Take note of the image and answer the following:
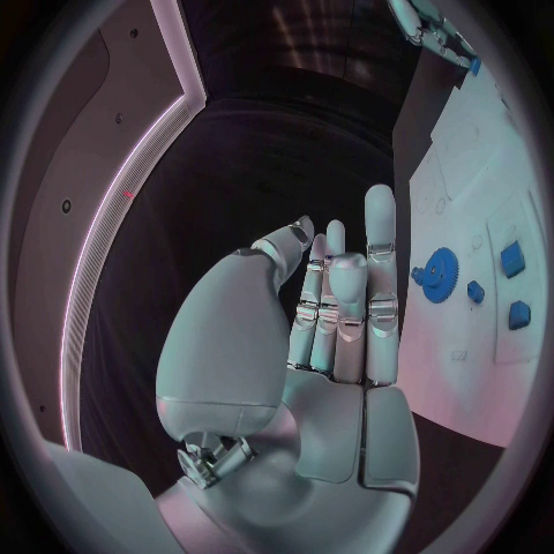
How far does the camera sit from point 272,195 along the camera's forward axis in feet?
2.299

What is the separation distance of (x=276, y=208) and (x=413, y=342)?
639mm

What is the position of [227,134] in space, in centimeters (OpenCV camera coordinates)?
(-34.4, -77.6, 85.8)

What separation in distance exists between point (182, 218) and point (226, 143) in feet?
1.569

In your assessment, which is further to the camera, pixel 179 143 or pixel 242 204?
pixel 179 143

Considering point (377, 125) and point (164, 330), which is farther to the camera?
point (377, 125)

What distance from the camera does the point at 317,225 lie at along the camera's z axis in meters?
0.644

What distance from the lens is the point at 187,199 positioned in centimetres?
76.3

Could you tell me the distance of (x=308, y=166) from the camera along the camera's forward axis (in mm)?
724

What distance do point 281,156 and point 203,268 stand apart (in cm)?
60.9

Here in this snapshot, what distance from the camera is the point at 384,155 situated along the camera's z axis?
72.2 cm

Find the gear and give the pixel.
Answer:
(439,278)

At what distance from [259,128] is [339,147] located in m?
0.513

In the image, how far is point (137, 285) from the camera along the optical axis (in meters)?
0.683

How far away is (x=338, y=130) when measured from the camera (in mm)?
781

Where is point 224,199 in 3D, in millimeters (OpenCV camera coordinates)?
(-275, -321, 728)

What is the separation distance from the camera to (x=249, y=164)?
76.4cm
